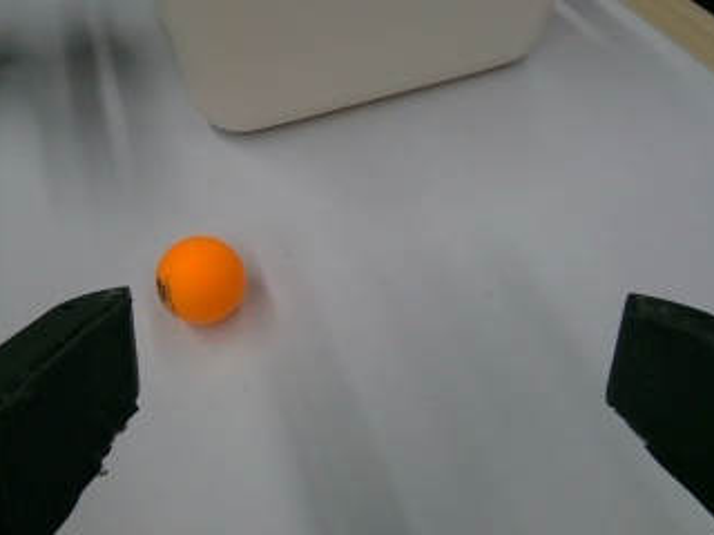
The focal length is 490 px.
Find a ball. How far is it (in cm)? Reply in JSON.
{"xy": [201, 279], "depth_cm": 20.8}
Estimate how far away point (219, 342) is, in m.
0.227
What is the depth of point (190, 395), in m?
0.214
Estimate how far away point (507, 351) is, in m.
0.223
